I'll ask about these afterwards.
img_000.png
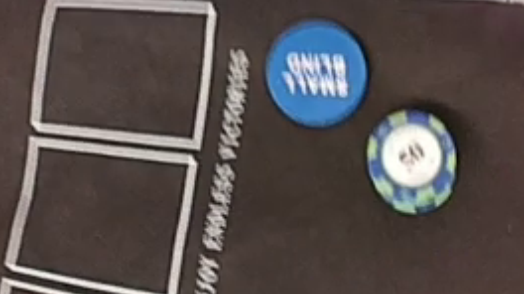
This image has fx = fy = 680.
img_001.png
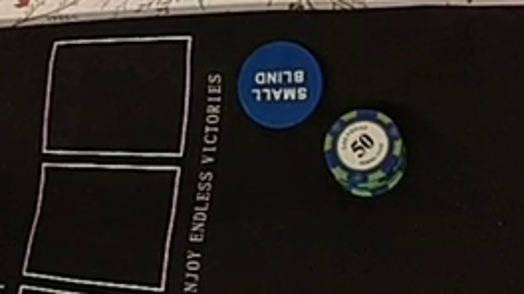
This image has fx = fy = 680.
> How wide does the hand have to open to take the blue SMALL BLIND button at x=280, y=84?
Around 47mm
